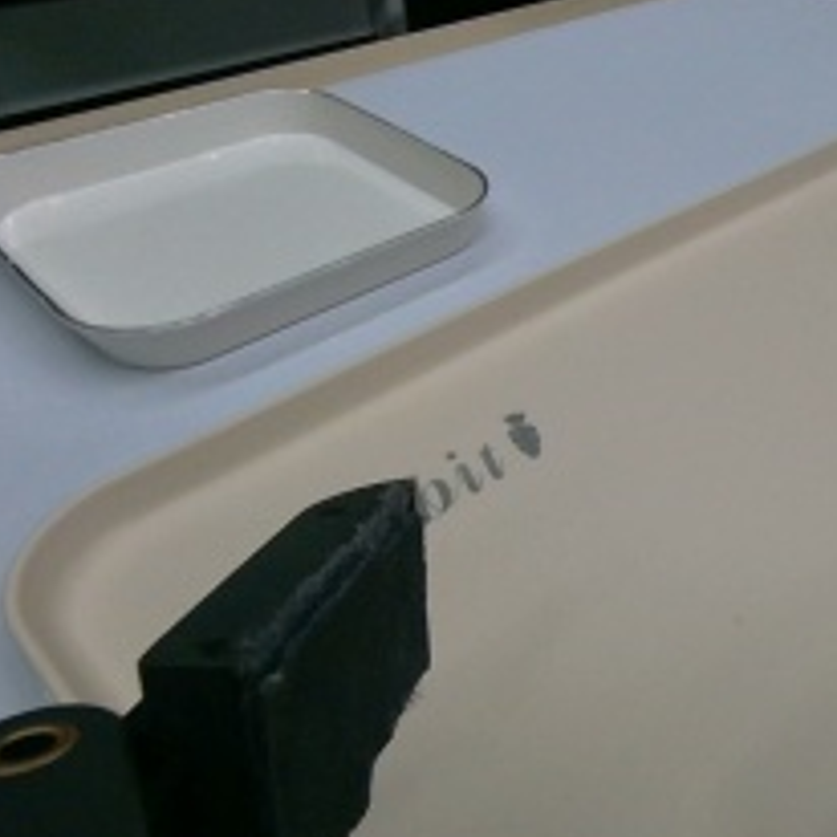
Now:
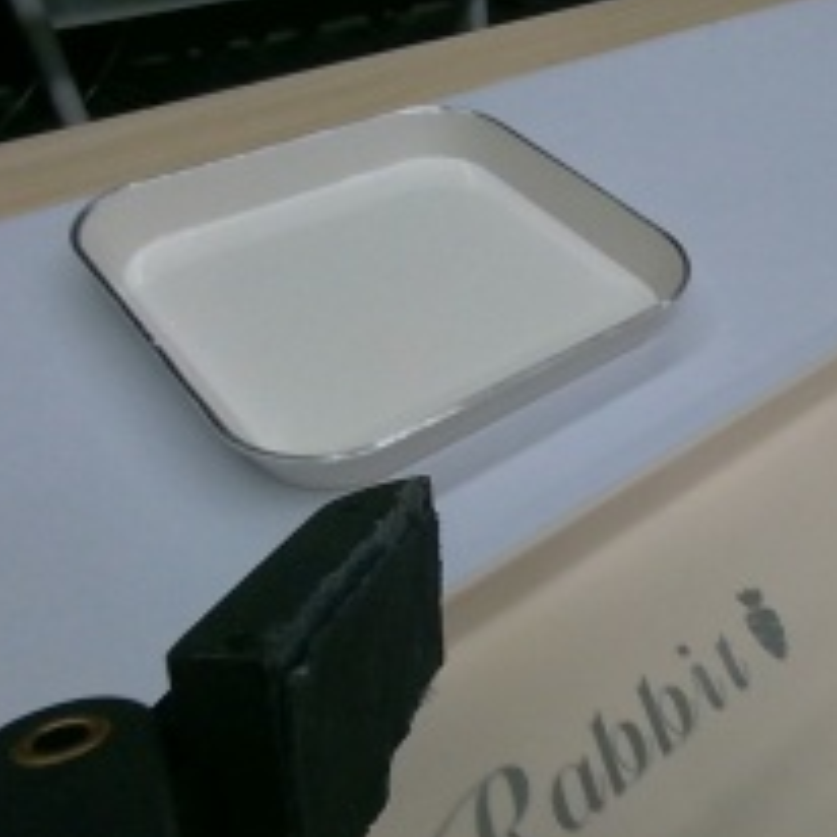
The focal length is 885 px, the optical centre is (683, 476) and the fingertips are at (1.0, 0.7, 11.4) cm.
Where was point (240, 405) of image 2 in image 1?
[79, 298]
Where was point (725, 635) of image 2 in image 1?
[488, 444]
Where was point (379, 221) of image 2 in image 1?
[229, 180]
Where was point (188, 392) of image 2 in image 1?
[34, 289]
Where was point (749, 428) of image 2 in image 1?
[523, 297]
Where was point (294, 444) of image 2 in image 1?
[125, 322]
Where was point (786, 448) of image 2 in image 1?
[560, 316]
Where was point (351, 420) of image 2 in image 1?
[184, 314]
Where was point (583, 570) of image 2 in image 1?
[370, 405]
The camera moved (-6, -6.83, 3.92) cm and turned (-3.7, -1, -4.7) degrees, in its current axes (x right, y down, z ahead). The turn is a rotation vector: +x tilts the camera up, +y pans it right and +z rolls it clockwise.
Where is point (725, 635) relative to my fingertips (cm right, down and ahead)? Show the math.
In image 1: (488, 444)
Lens distortion: small
Corrected for the turn = (488, 444) rotated by (3.7, 1, 4.7) degrees = (509, 372)
Shift in y = 372 − 635 = -263 px
Pixels from centre = 372 − 476 = -104 px
Depth = (focal length × move down − pixels from centre × move ahead) / shift = (885 × (-6.83) − (-104) × 3.92) / (-263) = (-6044.55 − (-407.68)) / (-263) = -5636.87 / (-263) = 21.4 cm
Right of the camera = (x − centre x) × depth / focal length = (725 − 683) × 21.4 / 885 = 1.0 cm
Down from the camera = (y − centre y) × depth / focal length = (635 − 476) × 21.4 / 885 = 3.8 cm
Offset = (right, down, depth) − fingertips = (1.0, 3.8, 21.4) − (1.0, 0.7, 11.4) = (0.0, 3.1, 10.0) cm
Between the fingers? no
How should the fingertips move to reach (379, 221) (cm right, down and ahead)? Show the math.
In image 1: (229, 180)
Lens distortion: small
Corrected for the turn = (229, 180) rotated by (3.7, 1, 4.7) degrees = (266, 81)
Shift in y = 81 − 221 = -140 px
Pixels from centre = 81 − 476 = -395 px
Depth = (focal length × move down − pixels from centre × move ahead) / shift = (885 × (-6.83) − (-395) × 3.92) / (-140) = (-6044.55 − (-1548.4)) / (-140) = -4496.15 / (-140) = 32.1 cm
Right of the camera = (x − centre x) × depth / focal length = (379 − 683) × 32.1 / 885 = -11.0 cm
Down from the camera = (y − centre y) × depth / focal length = (221 − 476) × 32.1 / 885 = -9.2 cm
Offset = (right, down, depth) − fingertips = (-11.0, -9.2, 32.1) − (1.0, 0.7, 11.4) = (-12.0, -9.9, 20.7) cm
Between the fingers? no
